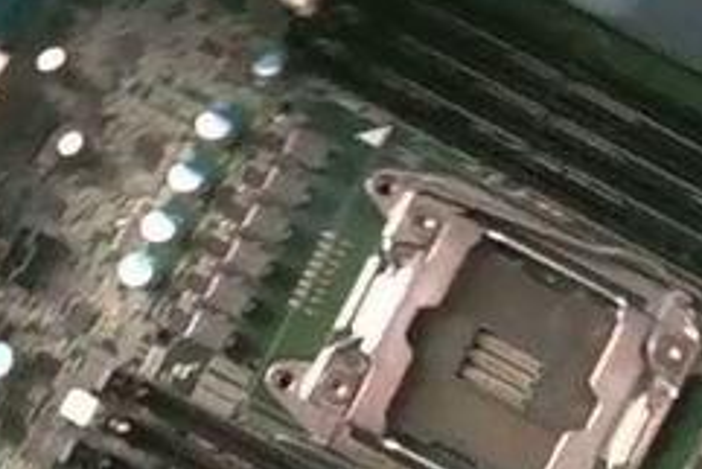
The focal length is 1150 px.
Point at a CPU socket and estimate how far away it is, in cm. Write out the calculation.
Position in the image: (514, 365)
Opposite edges: (351, 293), (656, 431)
Apparent size = sqrt((656 - 351)^2 + (431 - 293)^2) = 335 px
Real size ≈ 8.4 cm
Depth = focal length * real size / apparent size = 1150 * 8.4 / 335 = 28.8 cm
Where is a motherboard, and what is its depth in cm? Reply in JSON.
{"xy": [403, 362], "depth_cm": 28.5}
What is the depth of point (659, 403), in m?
0.288
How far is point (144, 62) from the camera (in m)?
0.296
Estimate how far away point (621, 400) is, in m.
0.287
